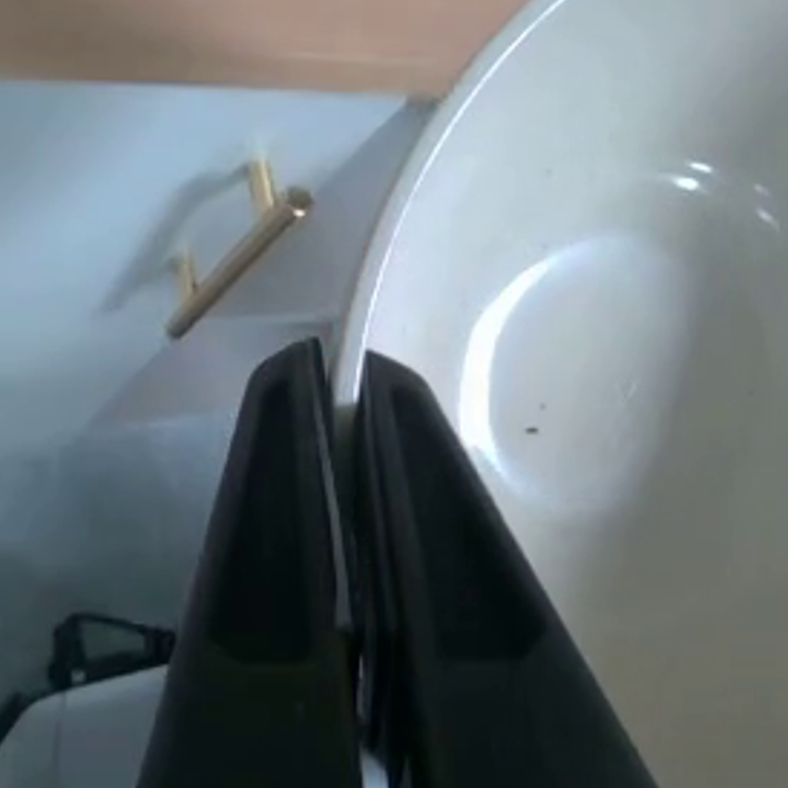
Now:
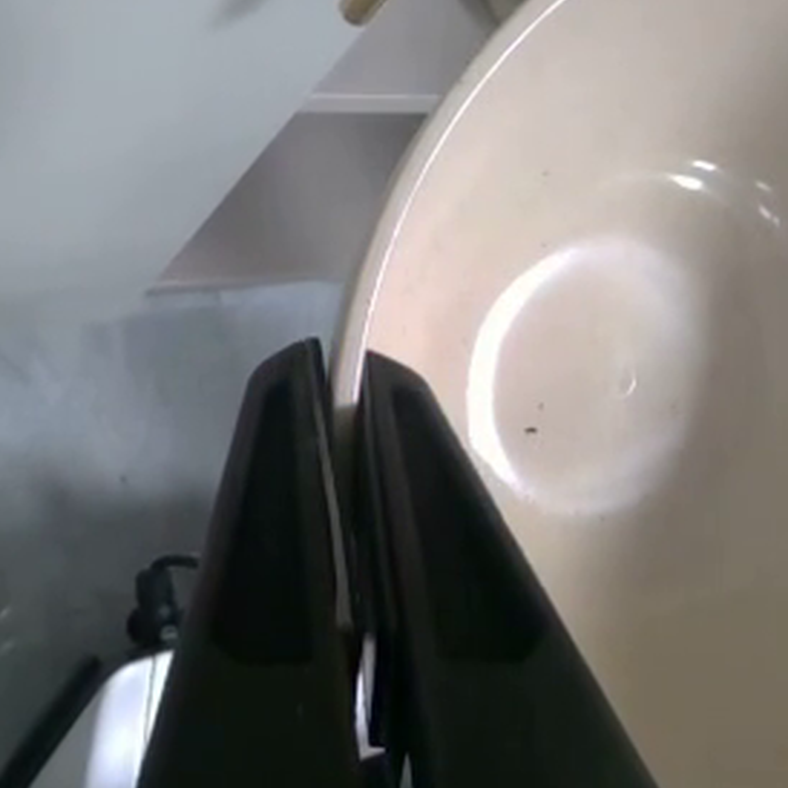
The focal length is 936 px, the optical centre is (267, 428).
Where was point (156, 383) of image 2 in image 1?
[89, 498]
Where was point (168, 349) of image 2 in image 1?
[99, 468]
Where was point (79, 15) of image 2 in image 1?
out of view
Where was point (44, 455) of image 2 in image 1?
out of view
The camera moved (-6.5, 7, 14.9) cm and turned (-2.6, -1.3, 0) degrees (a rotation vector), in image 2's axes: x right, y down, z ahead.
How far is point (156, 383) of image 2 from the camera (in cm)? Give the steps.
In image 1: (89, 498)
Lens distortion: small
Without the rotation = (89, 498) rotated by (2.6, 1.3, 0) degrees = (111, 455)
Disparity in y = 455 - 383 = 72 px
Pixels from centre = 455 - 428 = 27 px
Depth = (focal length * move down - pixels from centre * move ahead) / disparity = (936 * 7 - 27 * 14.9) / 72 = (6552 - 402.3) / 72 = 6149.7 / 72 = 85.4 cm
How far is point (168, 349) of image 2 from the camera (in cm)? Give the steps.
In image 1: (99, 468)
Lens distortion: small
Without the rotation = (99, 468) rotated by (2.6, 1.3, 0) degrees = (121, 425)
Disparity in y = 425 - 349 = 76 px
Pixels from centre = 425 - 428 = -3 px
Depth = (focal length * move down - pixels from centre * move ahead) / disparity = (936 * 7 - (-3) * 14.9) / 76 = (6552 - (-44.7)) / 76 = 6596.7 / 76 = 86.8 cm
